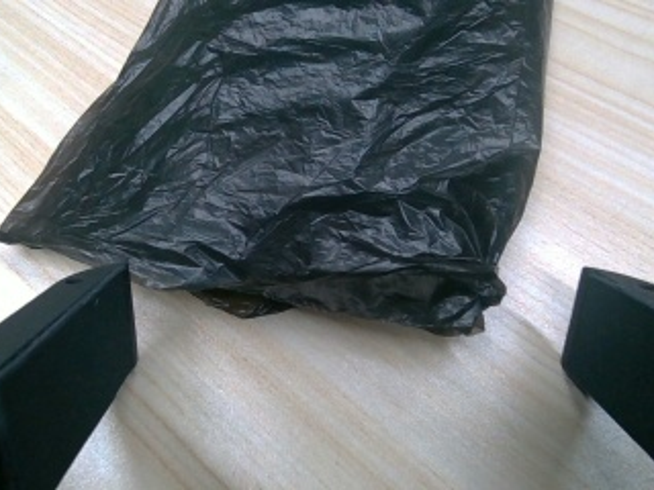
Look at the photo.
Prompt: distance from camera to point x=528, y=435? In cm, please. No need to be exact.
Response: approximately 9 centimeters

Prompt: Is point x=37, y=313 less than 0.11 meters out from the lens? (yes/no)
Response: yes

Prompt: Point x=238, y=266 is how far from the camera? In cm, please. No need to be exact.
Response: approximately 10 centimeters

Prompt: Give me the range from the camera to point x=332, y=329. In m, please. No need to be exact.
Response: approximately 0.10 meters

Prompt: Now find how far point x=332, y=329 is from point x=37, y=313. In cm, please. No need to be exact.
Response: approximately 6 centimeters

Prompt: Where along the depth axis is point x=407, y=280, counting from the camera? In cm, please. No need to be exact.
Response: approximately 10 centimeters

